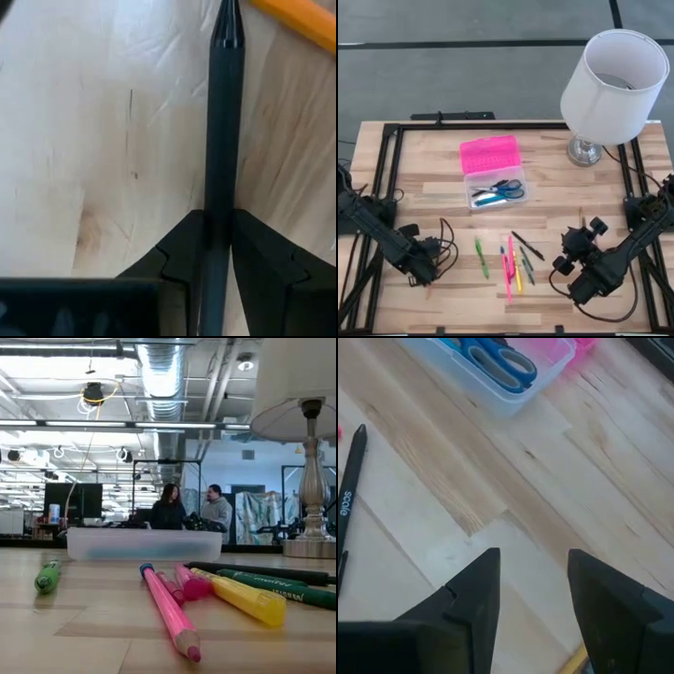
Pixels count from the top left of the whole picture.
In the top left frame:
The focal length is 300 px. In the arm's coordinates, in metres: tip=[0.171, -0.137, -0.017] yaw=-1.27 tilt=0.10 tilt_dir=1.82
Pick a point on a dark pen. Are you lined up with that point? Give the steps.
Dark pen: at (222, 140)
Going straight down, the gripper lands at: (220, 224)
Gap right in the image ≈ 0.000 m
Gap up in the image ≈ 0.033 m
Image right, in the arm's axes = (cos(yaw), sin(yaw)) = (cos(-1.27), sin(-1.27)) = (0.296, -0.955)
Image up, in the arm's axes = (-sin(yaw), cos(yaw)) = (0.955, 0.296)
Move = gap right · image right + gap up · image up = 0.000 · (0.296, -0.955) + 0.033 · (0.955, 0.296) = (0.032, 0.010) m
Goal = tip + move = (0.171, -0.137) + (0.032, 0.010) = (0.203, -0.127) m
Length of the move = √(0.032² + 0.010²) = 0.034 m
Lined up (within 0.02 m)? 0.034 ≥ 0.02, so no
